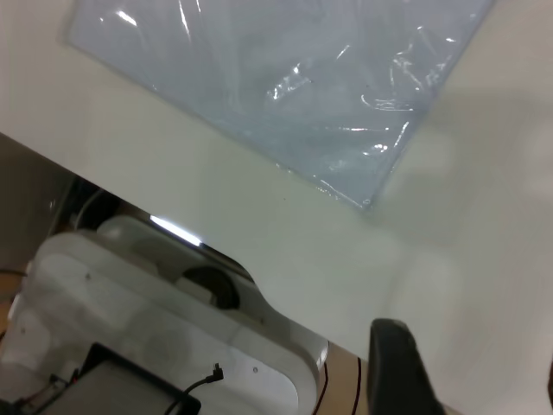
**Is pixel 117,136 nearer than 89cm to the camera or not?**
yes

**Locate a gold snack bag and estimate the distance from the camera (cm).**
gold snack bag not visible

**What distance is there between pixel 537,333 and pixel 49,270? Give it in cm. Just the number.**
70.3

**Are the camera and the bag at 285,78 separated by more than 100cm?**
no

